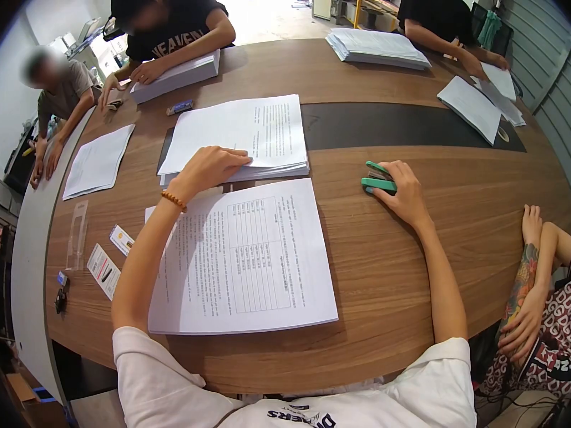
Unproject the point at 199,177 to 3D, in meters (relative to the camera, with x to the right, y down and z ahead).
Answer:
(-0.128, -0.055, 0.309)

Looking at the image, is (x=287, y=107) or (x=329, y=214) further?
(x=287, y=107)

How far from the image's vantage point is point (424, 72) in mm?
527

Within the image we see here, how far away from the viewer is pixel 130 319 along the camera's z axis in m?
0.202

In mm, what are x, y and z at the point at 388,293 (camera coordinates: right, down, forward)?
(167, 130, 315)

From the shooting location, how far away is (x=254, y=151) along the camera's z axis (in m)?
0.415

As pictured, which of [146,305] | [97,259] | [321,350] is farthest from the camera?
[97,259]

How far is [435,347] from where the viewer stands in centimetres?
22.9

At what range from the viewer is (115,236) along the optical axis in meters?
0.374

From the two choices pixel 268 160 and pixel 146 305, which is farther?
pixel 268 160

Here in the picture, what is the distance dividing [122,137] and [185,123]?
232 millimetres

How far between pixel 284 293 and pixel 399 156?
346mm

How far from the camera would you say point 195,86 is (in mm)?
547

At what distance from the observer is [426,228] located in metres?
0.313

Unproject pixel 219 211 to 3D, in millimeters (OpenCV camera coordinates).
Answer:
(-102, -4, 334)

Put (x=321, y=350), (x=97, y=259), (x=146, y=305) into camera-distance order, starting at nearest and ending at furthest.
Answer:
(x=146, y=305) → (x=321, y=350) → (x=97, y=259)

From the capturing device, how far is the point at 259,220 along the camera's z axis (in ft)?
1.059

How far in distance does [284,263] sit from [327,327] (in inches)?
4.86

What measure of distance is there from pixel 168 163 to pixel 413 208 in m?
0.485

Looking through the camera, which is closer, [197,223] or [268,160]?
[197,223]

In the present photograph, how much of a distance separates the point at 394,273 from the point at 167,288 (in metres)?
0.365

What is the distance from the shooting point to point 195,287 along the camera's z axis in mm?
290

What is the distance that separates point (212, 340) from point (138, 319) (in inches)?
5.34
